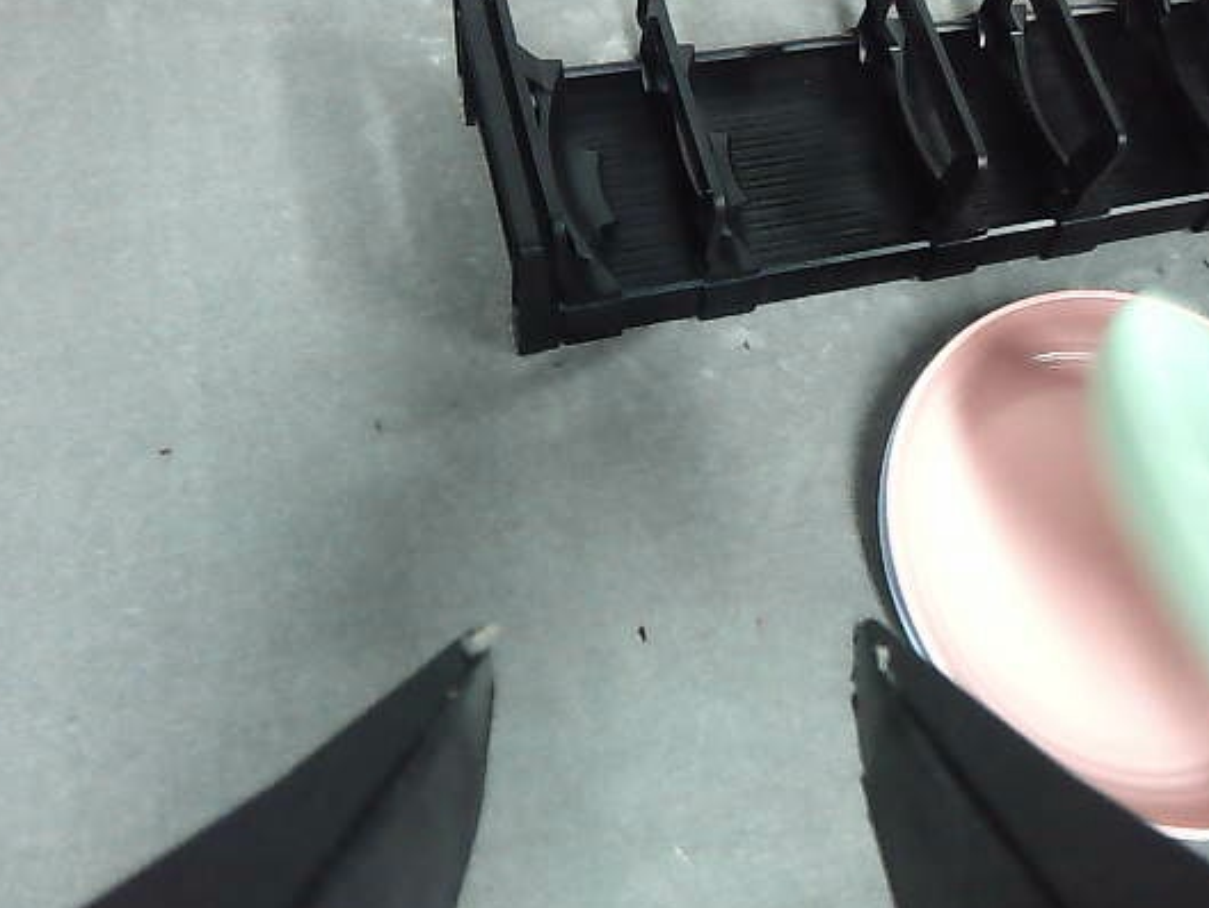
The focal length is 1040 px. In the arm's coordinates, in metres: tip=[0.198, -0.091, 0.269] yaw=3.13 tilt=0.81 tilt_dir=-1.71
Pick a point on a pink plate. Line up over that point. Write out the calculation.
Pink plate: at (1020, 588)
Where the gripper would land: (583, 815)
Offset right in the picture ≈ 0.161 m
Offset up in the picture ≈ 0.079 m
Picture right, in the arm's axes = (cos(yaw), sin(yaw)) = (cos(3.13), sin(3.13)) = (-1.000, 0.012)
Picture up, in the arm's axes = (-sin(yaw), cos(yaw)) = (-0.012, -1.000)
Move = offset right × picture right + offset up × picture up = 0.161 × (-1.000, 0.012) + 0.079 × (-0.012, -1.000) = (-0.162, -0.077) m
Goal = tip + move = (0.198, -0.091) + (-0.162, -0.077) = (0.036, -0.168) m
Distance to move = √((-0.162)² + (-0.077)²) = 0.179 m
Lined up before moving (within 0.02 m)? 0.179 ≥ 0.02, so no
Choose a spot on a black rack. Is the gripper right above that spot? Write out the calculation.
Black rack: at (903, 156)
Where the gripper would land: (583, 815)
Offset right in the picture ≈ 0.127 m
Offset up in the picture ≈ 0.259 m
Picture right, in the arm's axes = (cos(yaw), sin(yaw)) = (cos(3.13), sin(3.13)) = (-1.000, 0.012)
Picture up, in the arm's axes = (-sin(yaw), cos(yaw)) = (-0.012, -1.000)
Move = offset right × picture right + offset up × picture up = 0.127 × (-1.000, 0.012) + 0.259 × (-0.012, -1.000) = (-0.130, -0.257) m
Goal = tip + move = (0.198, -0.091) + (-0.130, -0.257) = (0.068, -0.348) m
Distance to move = √((-0.130)² + (-0.257)²) = 0.288 m
Lined up (within 0.02 m)? 0.288 ≥ 0.02, so no
